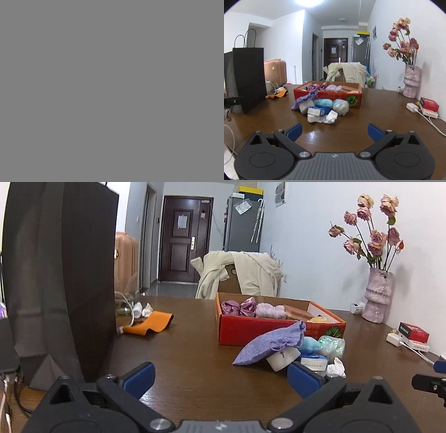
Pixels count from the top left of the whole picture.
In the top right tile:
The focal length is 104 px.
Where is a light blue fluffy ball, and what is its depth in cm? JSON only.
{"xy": [323, 103], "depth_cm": 38.5}
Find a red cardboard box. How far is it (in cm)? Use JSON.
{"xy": [329, 95], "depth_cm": 45.1}
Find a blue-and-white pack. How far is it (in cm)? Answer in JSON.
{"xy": [317, 111], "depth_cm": 33.4}
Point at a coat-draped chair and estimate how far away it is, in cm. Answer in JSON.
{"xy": [349, 73], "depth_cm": 127.1}
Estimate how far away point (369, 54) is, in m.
2.793
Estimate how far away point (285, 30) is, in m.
2.409
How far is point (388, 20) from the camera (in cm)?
101.7
